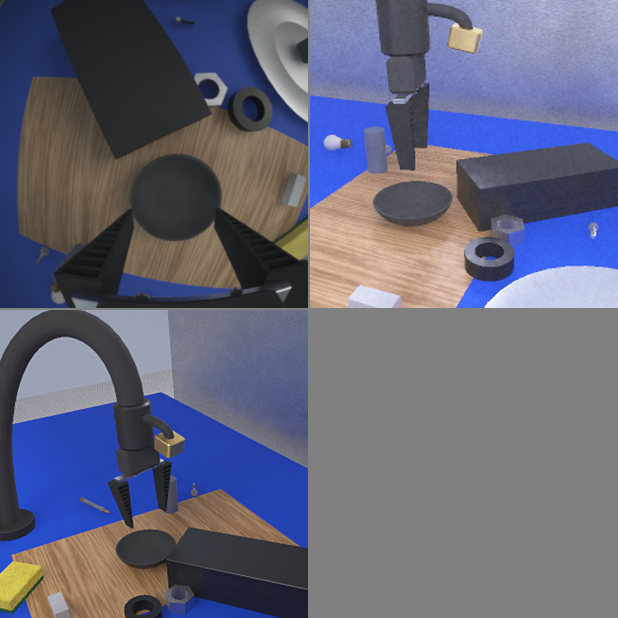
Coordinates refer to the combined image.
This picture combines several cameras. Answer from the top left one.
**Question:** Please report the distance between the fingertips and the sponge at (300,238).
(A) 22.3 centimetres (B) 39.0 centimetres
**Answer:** (A)

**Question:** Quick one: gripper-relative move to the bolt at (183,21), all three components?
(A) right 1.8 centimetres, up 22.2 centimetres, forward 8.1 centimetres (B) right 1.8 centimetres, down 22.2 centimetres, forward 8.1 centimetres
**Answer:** (A)

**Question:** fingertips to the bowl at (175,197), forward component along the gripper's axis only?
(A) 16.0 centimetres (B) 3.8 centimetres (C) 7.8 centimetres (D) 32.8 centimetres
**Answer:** (C)

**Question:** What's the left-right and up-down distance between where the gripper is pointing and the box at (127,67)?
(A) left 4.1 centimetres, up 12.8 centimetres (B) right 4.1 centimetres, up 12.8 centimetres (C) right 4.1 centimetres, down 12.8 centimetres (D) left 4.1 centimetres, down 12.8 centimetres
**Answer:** (A)

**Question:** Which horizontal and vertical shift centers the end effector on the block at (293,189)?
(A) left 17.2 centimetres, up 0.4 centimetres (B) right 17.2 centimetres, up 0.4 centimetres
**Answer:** (B)

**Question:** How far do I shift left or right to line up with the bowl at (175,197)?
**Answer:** right 0.7 centimetres

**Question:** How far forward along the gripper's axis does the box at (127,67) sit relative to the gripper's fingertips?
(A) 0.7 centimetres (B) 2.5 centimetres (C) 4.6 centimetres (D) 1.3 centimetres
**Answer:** (B)

